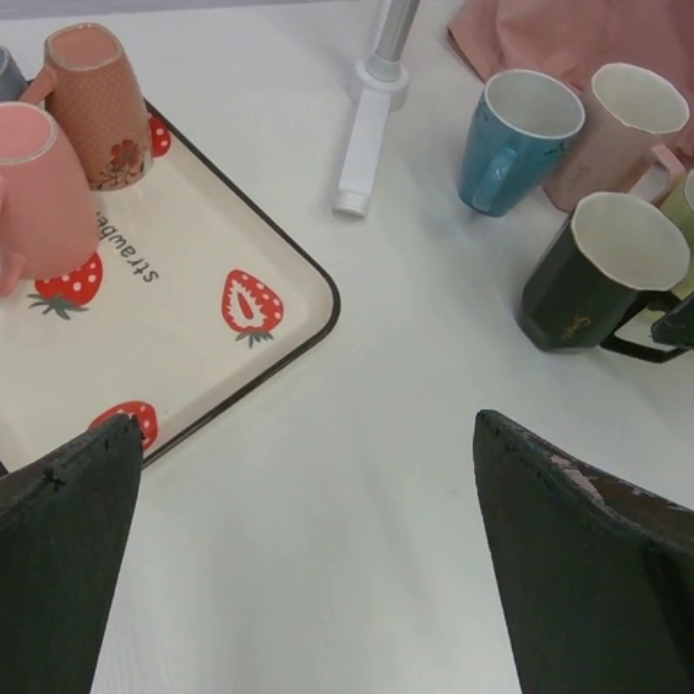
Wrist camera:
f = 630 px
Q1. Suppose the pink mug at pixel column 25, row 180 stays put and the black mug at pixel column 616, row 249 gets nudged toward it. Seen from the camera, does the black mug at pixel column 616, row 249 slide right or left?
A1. left

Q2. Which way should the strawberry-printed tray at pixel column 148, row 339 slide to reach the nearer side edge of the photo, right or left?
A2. left

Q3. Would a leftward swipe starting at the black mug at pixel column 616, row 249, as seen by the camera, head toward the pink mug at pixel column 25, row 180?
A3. yes

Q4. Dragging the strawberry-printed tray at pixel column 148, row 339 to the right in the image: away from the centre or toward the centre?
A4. toward the centre

